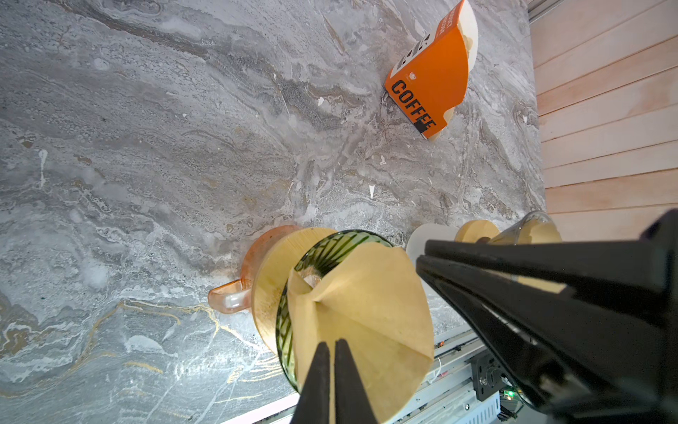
Query: Which object lies further away from the lens, the surface at column 527, row 311 or the amber cup at pixel column 230, row 298?
Result: amber cup at pixel column 230, row 298
Query: which of the surface at column 313, row 187 and the surface at column 63, row 313 does the camera see from farther away
Result: surface at column 313, row 187
Query: Can you tell how far the surface at column 248, row 176 is from the camera? (Unit: inches)
Result: 10.4
Query: Need depth of the surface at column 471, row 182 from the camera. (Unit: inches)
Result: 18.0
